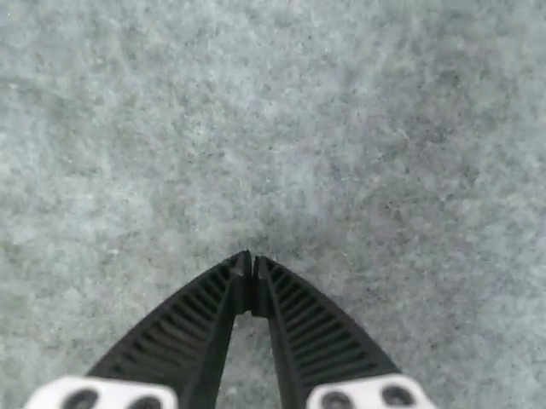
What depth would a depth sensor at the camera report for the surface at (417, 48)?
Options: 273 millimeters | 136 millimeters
136 millimeters
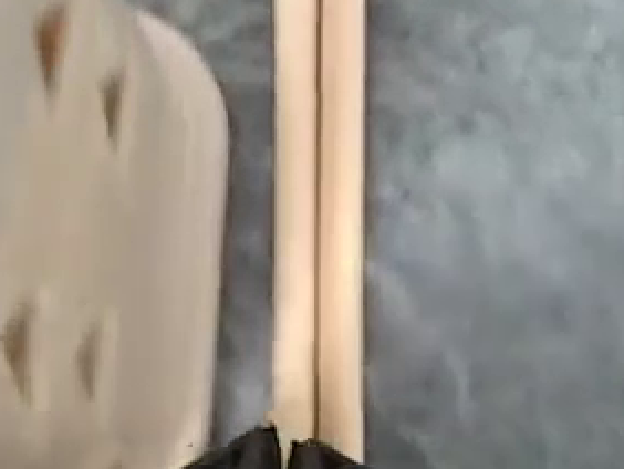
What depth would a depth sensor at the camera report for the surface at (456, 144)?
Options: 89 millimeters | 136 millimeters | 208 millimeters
136 millimeters
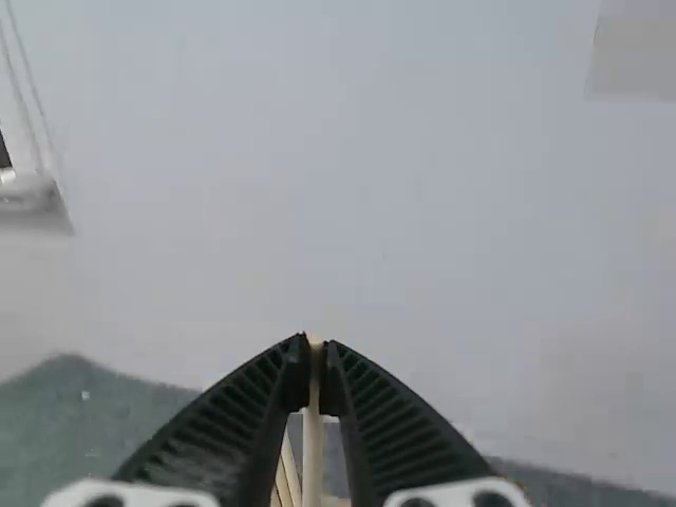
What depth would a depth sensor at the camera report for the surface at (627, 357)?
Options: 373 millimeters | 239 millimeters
373 millimeters
